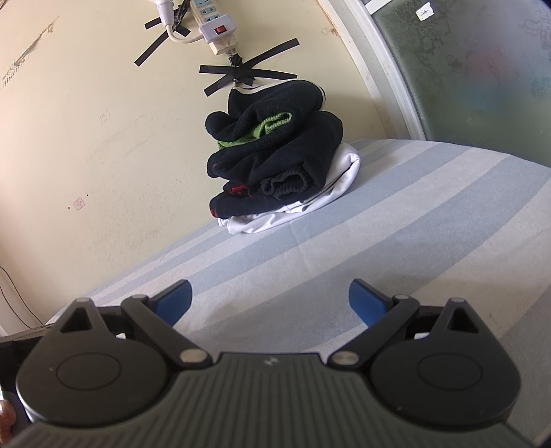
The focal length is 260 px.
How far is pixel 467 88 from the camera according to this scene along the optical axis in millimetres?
364

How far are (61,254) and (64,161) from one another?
24.5cm

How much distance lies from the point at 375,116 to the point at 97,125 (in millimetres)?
571

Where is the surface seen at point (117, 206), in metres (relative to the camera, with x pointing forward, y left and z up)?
(0.475, 0.334, 0.049)

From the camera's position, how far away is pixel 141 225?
49.4 centimetres

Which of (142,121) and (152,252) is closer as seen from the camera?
(142,121)

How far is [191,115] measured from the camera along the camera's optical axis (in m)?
0.426

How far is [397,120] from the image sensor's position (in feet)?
1.516

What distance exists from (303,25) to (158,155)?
14.89 inches

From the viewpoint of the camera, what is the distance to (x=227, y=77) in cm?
40.7

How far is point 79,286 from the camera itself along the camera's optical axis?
53.6cm

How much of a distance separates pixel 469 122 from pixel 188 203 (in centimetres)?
62.3

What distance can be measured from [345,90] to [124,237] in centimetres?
55.3

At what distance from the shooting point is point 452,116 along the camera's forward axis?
428 millimetres

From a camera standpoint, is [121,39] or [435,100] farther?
[435,100]

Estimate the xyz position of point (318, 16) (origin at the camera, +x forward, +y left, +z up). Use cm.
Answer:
(37.0, -8.5, 41.5)

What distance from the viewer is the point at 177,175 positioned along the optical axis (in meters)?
0.464

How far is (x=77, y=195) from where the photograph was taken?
0.457m

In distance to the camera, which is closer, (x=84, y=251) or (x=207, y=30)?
(x=207, y=30)

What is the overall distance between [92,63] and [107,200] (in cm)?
31.1

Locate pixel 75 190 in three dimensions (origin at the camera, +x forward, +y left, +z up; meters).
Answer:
(0.452, 0.451, 0.089)
